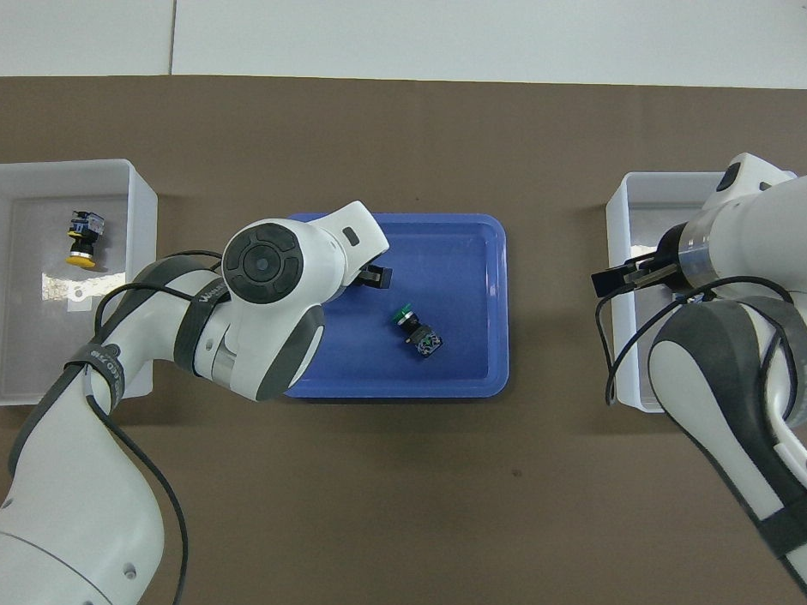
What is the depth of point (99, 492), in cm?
39.8
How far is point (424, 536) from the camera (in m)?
0.838
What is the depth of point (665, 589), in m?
0.827
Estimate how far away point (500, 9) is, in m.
0.959
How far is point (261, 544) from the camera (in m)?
0.826
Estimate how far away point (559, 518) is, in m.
0.847
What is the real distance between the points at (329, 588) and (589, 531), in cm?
37.8
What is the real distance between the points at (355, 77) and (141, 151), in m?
0.349
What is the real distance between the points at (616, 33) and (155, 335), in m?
0.837
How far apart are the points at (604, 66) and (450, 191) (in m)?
0.325
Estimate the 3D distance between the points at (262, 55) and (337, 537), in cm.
74.6
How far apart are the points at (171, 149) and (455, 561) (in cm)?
74.4
